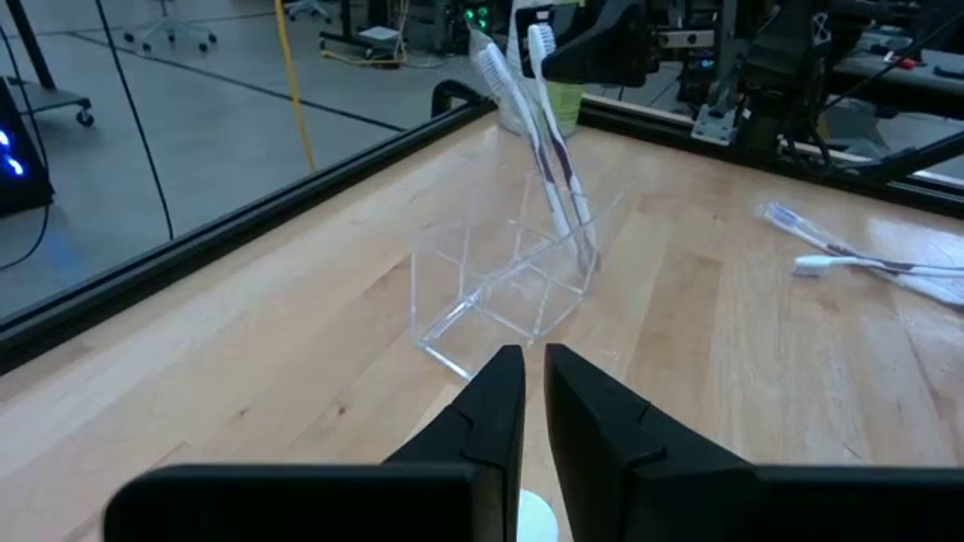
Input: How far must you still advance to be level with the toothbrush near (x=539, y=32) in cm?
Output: 25.3 centimetres
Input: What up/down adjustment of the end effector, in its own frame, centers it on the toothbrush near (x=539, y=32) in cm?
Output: up 9.6 centimetres
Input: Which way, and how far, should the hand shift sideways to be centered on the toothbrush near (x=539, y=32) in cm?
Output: right 2.4 centimetres
